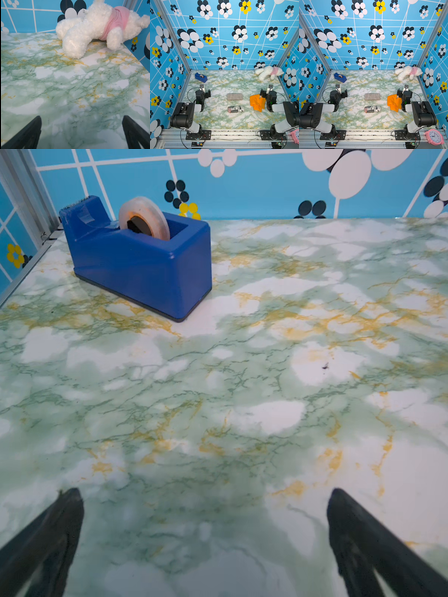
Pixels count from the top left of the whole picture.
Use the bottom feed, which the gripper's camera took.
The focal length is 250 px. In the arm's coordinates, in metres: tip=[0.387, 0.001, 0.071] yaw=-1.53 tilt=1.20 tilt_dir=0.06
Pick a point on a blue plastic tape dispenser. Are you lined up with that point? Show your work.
Blue plastic tape dispenser: at (141, 261)
Where the gripper would land if lowered vertically: (204, 536)
Error right in the picture ≈ -0.055 m
Error up in the picture ≈ 0.192 m
Picture right, in the arm's axes = (cos(yaw), sin(yaw)) = (cos(-1.53), sin(-1.53)) = (0.041, -0.999)
Picture up, in the arm's axes = (-sin(yaw), cos(yaw)) = (0.999, 0.041)
Move = error right · picture right + error up · picture up = -0.055 · (0.041, -0.999) + 0.192 · (0.999, 0.041) = (0.190, 0.063) m
Goal = tip + move = (0.387, 0.001) + (0.190, 0.063) = (0.577, 0.064) m
Distance to move = √(0.190² + 0.063²) = 0.200 m
Lined up (within 0.02 m)? 0.200 ≥ 0.02, so no
